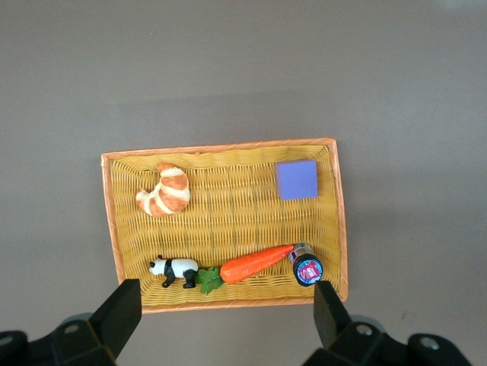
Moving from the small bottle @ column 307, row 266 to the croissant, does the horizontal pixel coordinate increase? No
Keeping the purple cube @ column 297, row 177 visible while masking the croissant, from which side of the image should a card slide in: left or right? Left
